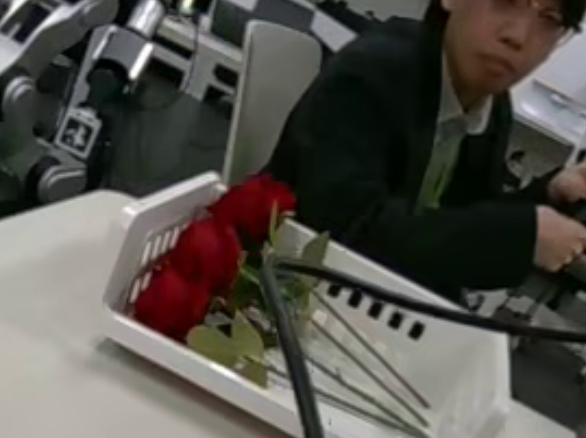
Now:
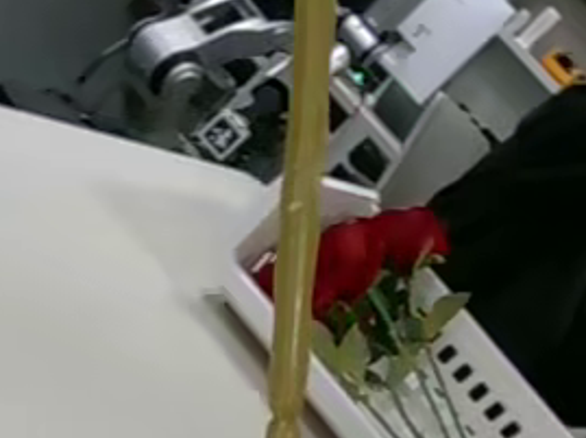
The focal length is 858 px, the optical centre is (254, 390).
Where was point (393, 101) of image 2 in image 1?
[225, 18]
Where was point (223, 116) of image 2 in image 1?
[70, 116]
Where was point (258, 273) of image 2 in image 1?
[135, 305]
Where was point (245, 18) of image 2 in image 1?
[50, 11]
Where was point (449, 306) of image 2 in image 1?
[319, 246]
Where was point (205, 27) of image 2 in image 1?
[17, 36]
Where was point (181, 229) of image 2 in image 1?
[55, 292]
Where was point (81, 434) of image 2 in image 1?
out of view
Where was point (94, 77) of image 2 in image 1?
out of view
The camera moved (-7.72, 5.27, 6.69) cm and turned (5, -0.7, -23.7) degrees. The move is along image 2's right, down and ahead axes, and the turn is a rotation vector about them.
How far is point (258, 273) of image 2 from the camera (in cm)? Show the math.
Match in image 1: (135, 305)
Lens distortion: small
Without the rotation = (135, 305) rotated by (-5, 0.7, 23.7) degrees = (175, 340)
Disparity in x = 175 − 258 = -83 px
Pixels from centre = 175 − 254 = -79 px
Depth = (focal length × move right − pixels from centre × move ahead) / disparity = (858 × (-7.72) − (-79) × 6.69) / (-83) = (-6623.76 − (-528.51)) / (-83) = -6095.25 / (-83) = 73.4 cm
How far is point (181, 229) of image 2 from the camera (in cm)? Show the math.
Match in image 1: (55, 292)
Lens distortion: small
Without the rotation = (55, 292) rotated by (-5, 0.7, 23.7) degrees = (108, 297)
Disparity in x = 108 − 181 = -73 px
Pixels from centre = 108 − 254 = -146 px
Depth = (focal length × move right − pixels from centre × move ahead) / disparity = (858 × (-7.72) − (-146) × 6.69) / (-73) = (-6623.76 − (-976.74)) / (-73) = -5647.02 / (-73) = 77.4 cm
